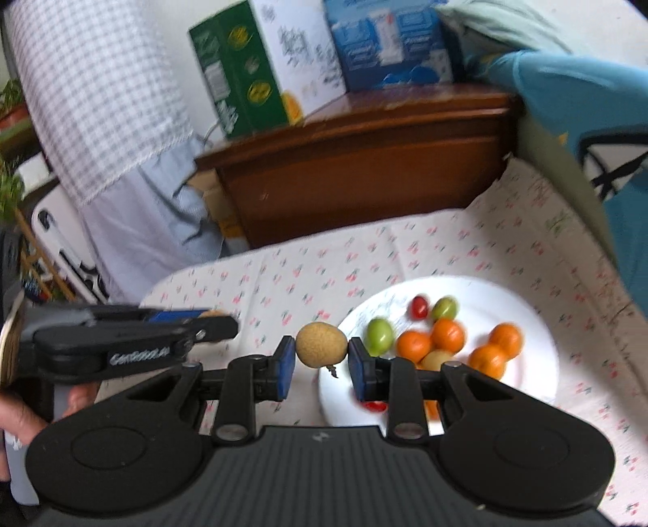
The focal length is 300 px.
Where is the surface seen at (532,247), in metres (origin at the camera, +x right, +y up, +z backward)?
(0.235, 0.027, -0.273)

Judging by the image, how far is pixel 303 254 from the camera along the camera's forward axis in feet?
1.375

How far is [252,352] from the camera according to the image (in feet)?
1.018

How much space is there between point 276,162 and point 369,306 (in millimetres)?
257

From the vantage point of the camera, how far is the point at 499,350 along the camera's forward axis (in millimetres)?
194

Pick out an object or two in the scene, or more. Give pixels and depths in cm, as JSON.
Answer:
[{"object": "tan round fruit", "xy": [321, 345], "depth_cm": 13.2}, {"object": "white plate", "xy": [527, 308], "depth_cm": 23.1}]

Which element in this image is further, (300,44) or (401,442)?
(300,44)

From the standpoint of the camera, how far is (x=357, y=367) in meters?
0.109

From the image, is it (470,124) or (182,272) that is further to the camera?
(182,272)

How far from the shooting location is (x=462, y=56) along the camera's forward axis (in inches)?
17.51

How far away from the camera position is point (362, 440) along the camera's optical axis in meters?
0.054

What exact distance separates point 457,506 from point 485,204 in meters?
0.405

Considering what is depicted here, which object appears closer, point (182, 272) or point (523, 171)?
point (523, 171)

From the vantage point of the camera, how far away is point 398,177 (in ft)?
1.317

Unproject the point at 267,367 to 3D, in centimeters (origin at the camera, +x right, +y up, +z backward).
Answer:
(-1.8, -3.3, -10.1)

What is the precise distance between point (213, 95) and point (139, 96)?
1.052ft

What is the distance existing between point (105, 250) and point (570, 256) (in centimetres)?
87.3

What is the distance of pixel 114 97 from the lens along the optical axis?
458 mm
